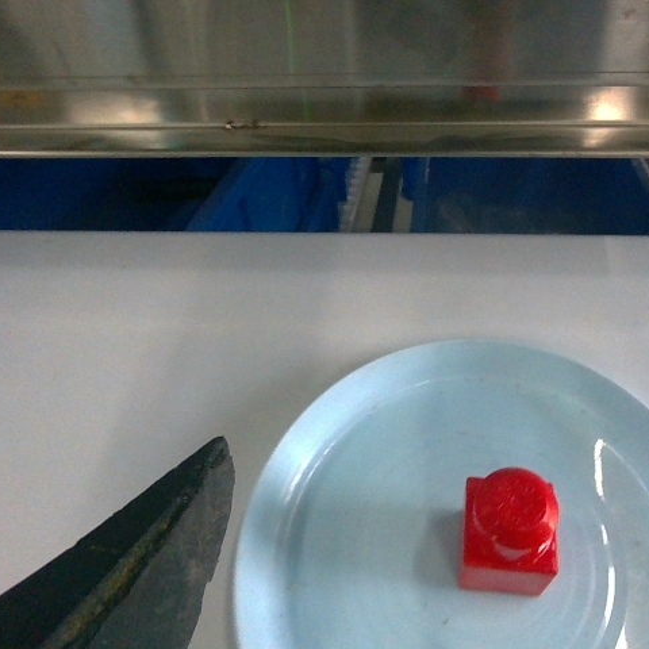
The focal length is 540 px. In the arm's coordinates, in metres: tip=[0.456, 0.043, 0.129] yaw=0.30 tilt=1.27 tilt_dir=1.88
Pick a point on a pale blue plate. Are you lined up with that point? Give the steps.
Pale blue plate: at (349, 548)
Where the gripper would land if lowered vertically: (446, 639)
Error right in the image ≈ -0.038 m
Error up in the image ≈ 0.033 m
Image right, in the arm's axes = (cos(yaw), sin(yaw)) = (cos(0.30), sin(0.30)) = (0.955, 0.296)
Image up, in the arm's axes = (-sin(yaw), cos(yaw)) = (-0.296, 0.955)
Move = error right × image right + error up × image up = -0.038 × (0.955, 0.296) + 0.033 × (-0.296, 0.955) = (-0.046, 0.020) m
Target = tip + move = (0.456, 0.043) + (-0.046, 0.020) = (0.410, 0.063) m
Distance to move = √((-0.046)² + 0.020²) = 0.050 m
Lined up (within 0.02 m)? 0.050 ≥ 0.02, so no
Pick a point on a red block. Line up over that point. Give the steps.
Red block: at (511, 506)
Where the gripper would land if lowered vertically: (446, 639)
Error right in the image ≈ 0.022 m
Error up in the image ≈ 0.027 m
Image right, in the arm's axes = (cos(yaw), sin(yaw)) = (cos(0.30), sin(0.30)) = (0.955, 0.296)
Image up, in the arm's axes = (-sin(yaw), cos(yaw)) = (-0.296, 0.955)
Move = error right × image right + error up × image up = 0.022 × (0.955, 0.296) + 0.027 × (-0.296, 0.955) = (0.013, 0.032) m
Target = tip + move = (0.456, 0.043) + (0.013, 0.032) = (0.469, 0.075) m
Distance to move = √(0.013² + 0.032²) = 0.035 m
Lined up before the move (within 0.02 m)? 0.035 ≥ 0.02, so no
